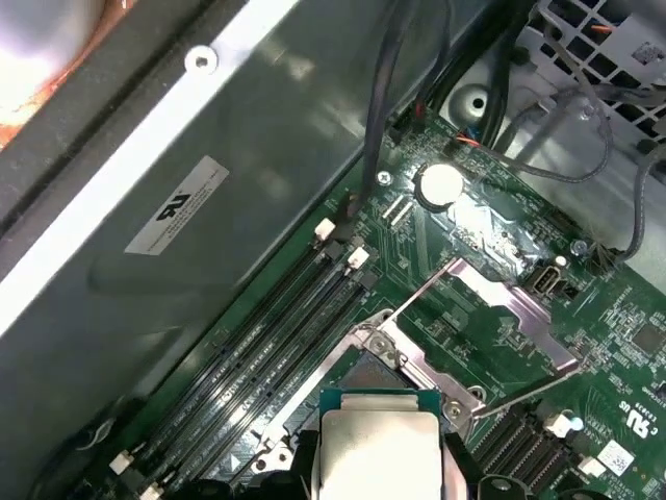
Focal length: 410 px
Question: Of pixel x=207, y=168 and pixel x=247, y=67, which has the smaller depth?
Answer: pixel x=247, y=67

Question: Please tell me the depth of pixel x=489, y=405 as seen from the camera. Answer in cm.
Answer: 19.6

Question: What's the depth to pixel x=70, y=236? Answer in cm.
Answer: 6.0

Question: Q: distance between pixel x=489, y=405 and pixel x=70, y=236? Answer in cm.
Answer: 19.2

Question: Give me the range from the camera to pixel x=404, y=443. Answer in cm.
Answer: 13.6

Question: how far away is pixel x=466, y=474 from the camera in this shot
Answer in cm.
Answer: 11.2

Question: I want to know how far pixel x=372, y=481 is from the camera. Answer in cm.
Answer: 13.4

